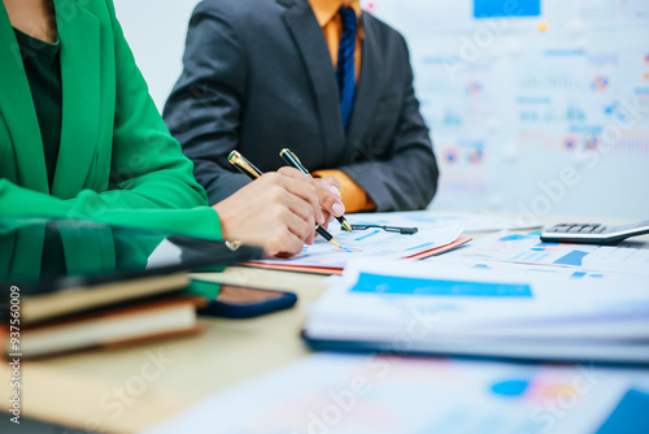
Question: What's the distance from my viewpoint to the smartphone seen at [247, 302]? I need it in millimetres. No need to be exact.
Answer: 950 mm

